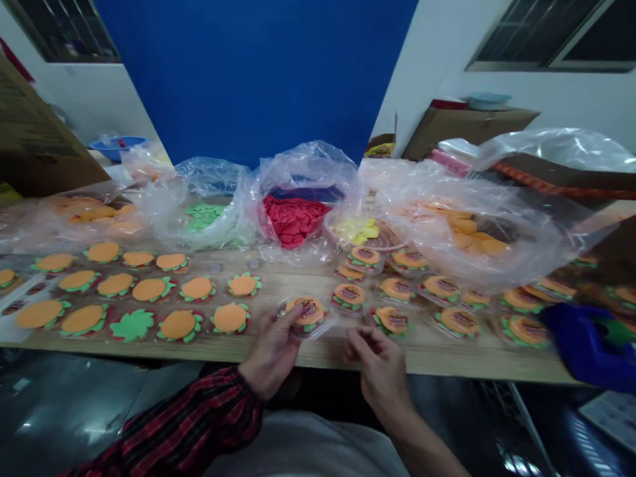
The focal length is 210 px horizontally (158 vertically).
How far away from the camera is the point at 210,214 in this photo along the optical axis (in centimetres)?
61.2

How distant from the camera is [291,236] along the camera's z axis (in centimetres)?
55.9

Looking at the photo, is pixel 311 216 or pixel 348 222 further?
pixel 311 216

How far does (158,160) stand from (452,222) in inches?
42.42

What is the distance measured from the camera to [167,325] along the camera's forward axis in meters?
0.322

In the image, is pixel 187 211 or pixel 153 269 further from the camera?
pixel 187 211

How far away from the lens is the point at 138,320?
1.055 ft

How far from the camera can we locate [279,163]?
16.68 inches

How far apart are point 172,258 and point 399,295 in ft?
1.648

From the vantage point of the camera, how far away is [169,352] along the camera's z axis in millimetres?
315

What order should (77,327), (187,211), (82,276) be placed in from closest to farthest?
(77,327) → (82,276) → (187,211)

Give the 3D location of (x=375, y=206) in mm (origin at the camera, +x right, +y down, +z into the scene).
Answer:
(150, -115, 596)

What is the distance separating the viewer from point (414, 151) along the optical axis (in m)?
1.727

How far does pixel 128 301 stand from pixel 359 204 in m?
0.556

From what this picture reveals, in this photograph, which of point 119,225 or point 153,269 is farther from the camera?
point 119,225

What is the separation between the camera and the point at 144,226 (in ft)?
1.587

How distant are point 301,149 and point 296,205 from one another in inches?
10.81

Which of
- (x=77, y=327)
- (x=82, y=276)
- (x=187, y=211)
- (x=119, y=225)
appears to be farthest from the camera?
(x=187, y=211)

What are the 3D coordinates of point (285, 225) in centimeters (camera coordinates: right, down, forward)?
(-8.5, -4.7, 53.1)

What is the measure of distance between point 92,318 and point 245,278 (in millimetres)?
284

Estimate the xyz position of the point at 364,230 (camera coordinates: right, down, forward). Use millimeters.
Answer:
(128, -30, 629)

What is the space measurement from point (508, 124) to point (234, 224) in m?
2.013

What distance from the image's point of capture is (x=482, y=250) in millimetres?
593
